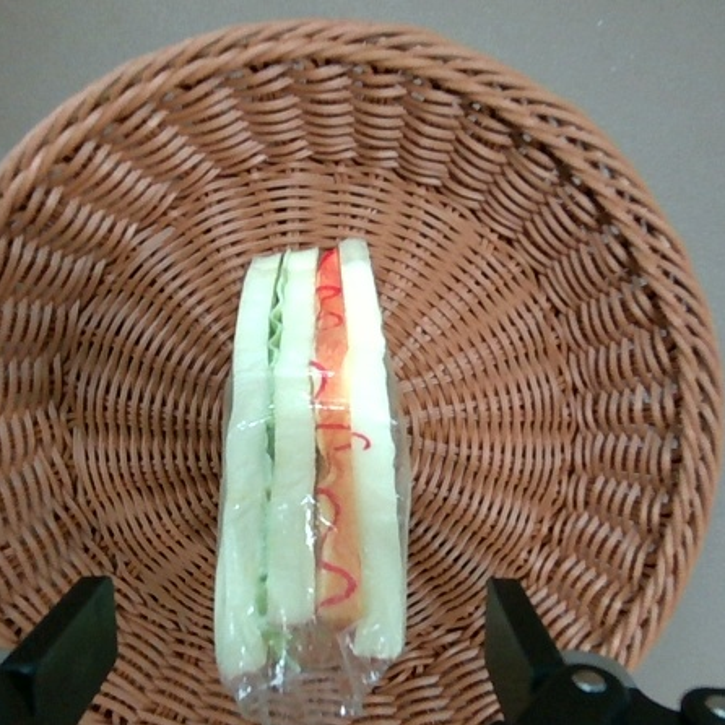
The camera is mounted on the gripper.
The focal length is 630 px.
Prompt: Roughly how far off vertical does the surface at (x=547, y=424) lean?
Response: 80°

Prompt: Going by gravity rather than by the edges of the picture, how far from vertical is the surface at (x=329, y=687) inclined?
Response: 80°

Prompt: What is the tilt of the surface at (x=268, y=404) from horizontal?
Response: 43°

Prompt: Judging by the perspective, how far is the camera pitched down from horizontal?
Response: 84°

